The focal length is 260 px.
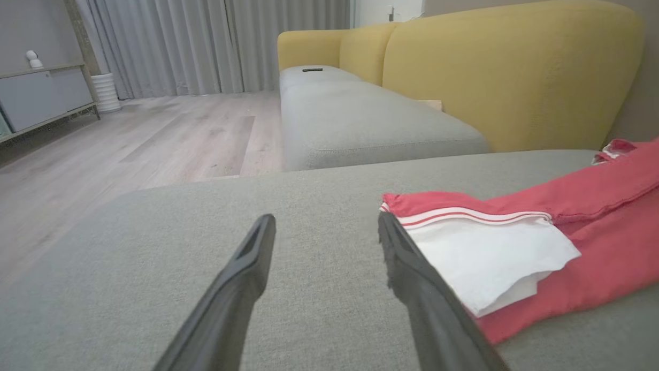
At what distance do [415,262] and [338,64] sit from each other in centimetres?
296.8

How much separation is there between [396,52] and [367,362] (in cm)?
154.2

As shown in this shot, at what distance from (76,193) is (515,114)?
1.773 meters

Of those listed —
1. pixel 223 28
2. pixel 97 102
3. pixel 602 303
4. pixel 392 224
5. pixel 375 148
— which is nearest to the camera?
pixel 392 224

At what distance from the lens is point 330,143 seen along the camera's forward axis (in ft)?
2.259

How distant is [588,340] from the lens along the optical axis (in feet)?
0.617

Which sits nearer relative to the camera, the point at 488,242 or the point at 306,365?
the point at 306,365

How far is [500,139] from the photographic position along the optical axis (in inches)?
30.22

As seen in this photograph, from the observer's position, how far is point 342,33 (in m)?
2.650

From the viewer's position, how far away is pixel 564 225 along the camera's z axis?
27.0 cm

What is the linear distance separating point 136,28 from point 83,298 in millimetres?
4050

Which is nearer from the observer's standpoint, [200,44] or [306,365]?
[306,365]

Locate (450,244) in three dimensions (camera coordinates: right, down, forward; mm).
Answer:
(119, 59, 255)

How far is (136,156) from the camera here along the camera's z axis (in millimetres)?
1562

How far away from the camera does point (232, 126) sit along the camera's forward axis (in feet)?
6.832

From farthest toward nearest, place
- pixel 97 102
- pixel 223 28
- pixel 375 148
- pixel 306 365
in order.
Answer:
pixel 223 28, pixel 97 102, pixel 375 148, pixel 306 365

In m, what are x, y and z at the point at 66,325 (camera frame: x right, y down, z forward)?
(-0.228, 0.121, 0.204)

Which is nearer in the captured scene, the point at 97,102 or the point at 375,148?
the point at 375,148

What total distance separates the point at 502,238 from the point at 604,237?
4.54 inches

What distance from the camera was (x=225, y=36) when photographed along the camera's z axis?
3265 millimetres

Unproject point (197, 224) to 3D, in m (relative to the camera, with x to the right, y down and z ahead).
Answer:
(-0.165, 0.049, 0.320)

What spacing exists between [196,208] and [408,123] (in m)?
0.621

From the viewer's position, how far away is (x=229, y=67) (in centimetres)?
343.3
